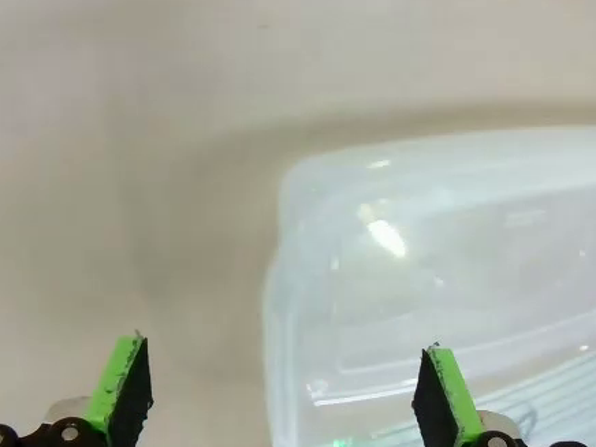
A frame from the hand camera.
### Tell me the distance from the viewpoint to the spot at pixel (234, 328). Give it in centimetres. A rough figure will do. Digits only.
27

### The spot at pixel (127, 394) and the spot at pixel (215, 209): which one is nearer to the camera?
spot at pixel (127, 394)

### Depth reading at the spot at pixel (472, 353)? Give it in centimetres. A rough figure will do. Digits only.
31

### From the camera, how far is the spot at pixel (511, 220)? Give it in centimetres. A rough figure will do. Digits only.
27

